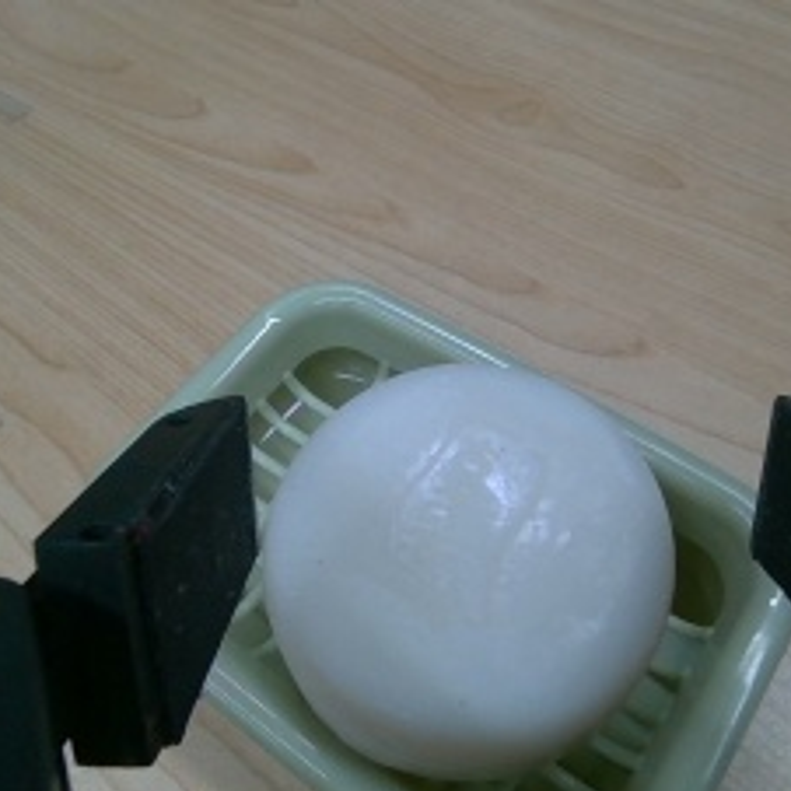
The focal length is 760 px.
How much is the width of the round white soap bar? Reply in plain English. To grasp the round white soap bar, the gripper must open about 6.5 centimetres.
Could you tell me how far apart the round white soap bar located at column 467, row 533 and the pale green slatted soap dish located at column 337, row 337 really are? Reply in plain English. The estimated distance from the pale green slatted soap dish located at column 337, row 337 to the round white soap bar located at column 467, row 533 is 6.9 centimetres.
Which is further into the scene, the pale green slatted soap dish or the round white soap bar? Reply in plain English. Between the round white soap bar and the pale green slatted soap dish, the one that lies farther from the camera is the pale green slatted soap dish.
